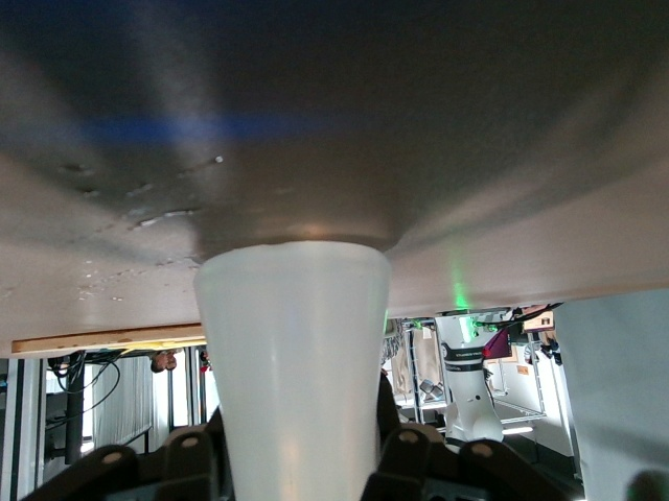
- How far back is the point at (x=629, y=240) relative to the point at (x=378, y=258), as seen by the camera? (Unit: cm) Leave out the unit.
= 5.4
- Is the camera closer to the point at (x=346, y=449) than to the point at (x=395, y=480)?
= Nope.
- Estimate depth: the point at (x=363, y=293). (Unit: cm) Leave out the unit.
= 11.4
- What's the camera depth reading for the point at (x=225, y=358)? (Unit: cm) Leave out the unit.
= 11.2
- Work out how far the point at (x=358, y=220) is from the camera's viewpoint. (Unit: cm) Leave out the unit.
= 10.2
